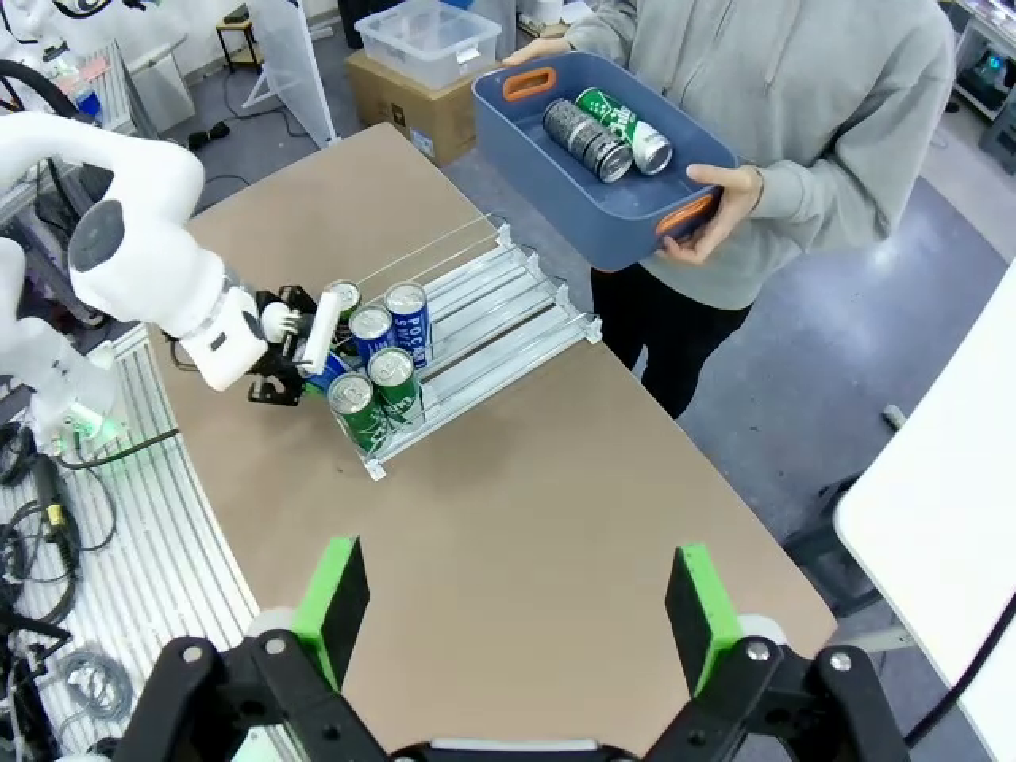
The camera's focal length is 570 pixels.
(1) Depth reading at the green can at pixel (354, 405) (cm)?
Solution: 61.9 cm
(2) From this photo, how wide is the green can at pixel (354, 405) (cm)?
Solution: 4.9 cm
